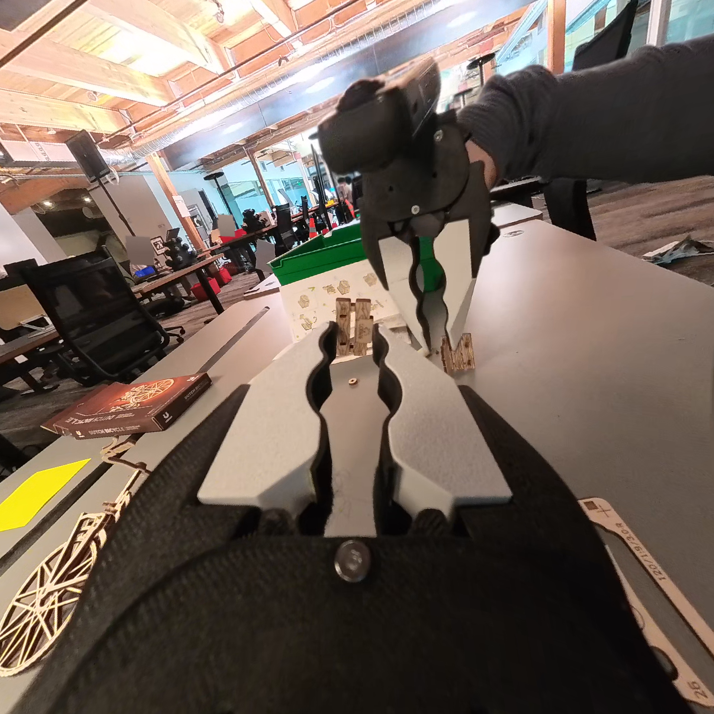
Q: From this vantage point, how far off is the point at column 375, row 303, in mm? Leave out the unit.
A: 420
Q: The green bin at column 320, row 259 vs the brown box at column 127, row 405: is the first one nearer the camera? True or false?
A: False
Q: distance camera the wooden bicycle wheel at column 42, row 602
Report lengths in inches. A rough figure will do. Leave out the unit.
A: 7
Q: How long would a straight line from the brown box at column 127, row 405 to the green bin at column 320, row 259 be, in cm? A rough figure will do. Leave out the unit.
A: 34
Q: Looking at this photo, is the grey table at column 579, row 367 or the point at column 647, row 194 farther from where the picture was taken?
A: point at column 647, row 194
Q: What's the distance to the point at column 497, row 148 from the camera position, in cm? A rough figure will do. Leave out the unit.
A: 23
